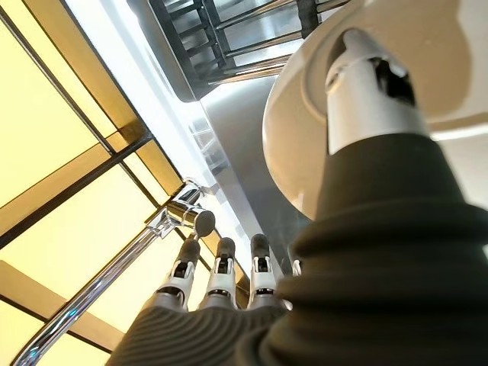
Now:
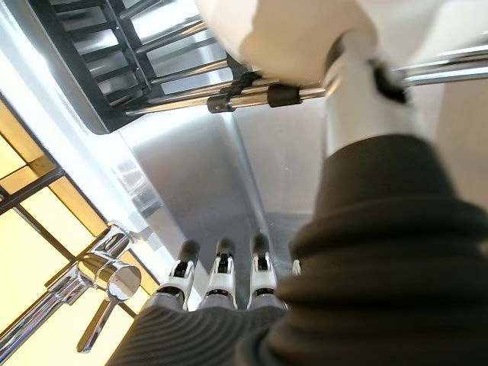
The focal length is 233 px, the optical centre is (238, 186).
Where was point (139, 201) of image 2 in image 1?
[211, 160]
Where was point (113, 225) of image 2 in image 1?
[188, 181]
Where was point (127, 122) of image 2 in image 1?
[208, 91]
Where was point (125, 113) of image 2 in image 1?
[208, 83]
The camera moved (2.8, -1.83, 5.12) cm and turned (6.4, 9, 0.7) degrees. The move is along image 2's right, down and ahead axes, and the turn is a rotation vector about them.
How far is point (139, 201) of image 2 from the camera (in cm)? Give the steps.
Same point in image 1: (211, 160)
Lens distortion: small
Without the rotation = (211, 160) rotated by (-6.4, -9, -0.7) degrees = (173, 186)
Shift in x = 173 - 139 = 34 px
Pixels from centre = 173 - 238 = -65 px
Depth = (focal length · move right - pixels from centre · move ahead) / shift = (233 · 2.8 - (-65) · 5.12) / 34 = (652.4 - (-332.8)) / 34 = 985.2 / 34 = 29.0 cm
